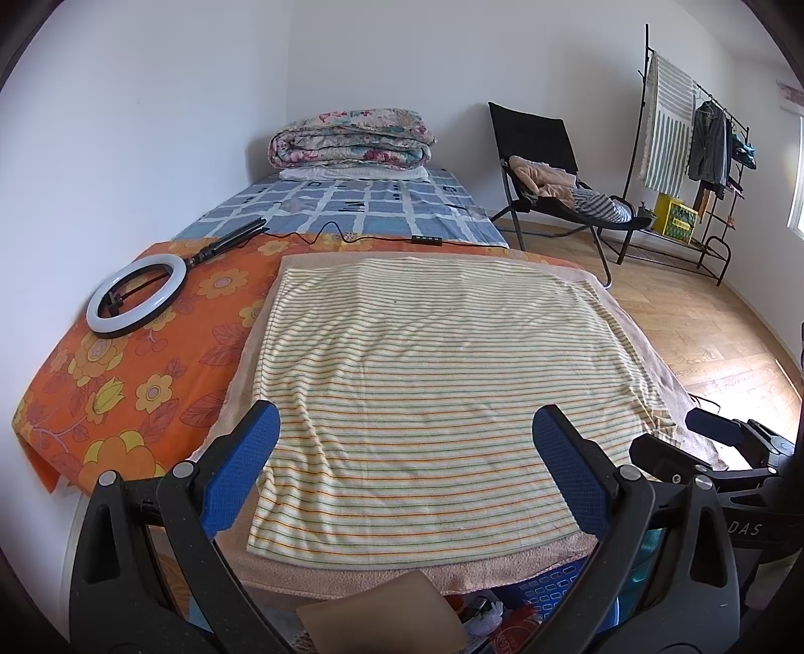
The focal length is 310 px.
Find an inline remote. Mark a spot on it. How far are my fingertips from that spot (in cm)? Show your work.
Where the fingertips would meet: at (402, 398), depth: about 13.1 cm
Inline remote: at (426, 239), depth: about 65.1 cm
Ahead = object depth - fingertip depth = 65.1 - 13.1 = 52.0 cm
Right of the fingertips: about 5.1 cm
Down from the fingertips: about -20.1 cm
Distance = sqrt(ahead^2 + right^2 + down^2) = sqrt(52.0^2 + 5.1^2 + (-20.1)^2) = 56.0 cm
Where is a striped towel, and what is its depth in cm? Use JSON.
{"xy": [442, 383], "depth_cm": 33.5}
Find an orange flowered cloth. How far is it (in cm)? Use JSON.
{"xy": [145, 373], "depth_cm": 30.8}
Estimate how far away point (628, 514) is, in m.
0.05
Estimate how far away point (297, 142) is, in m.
1.11
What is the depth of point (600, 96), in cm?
131.1
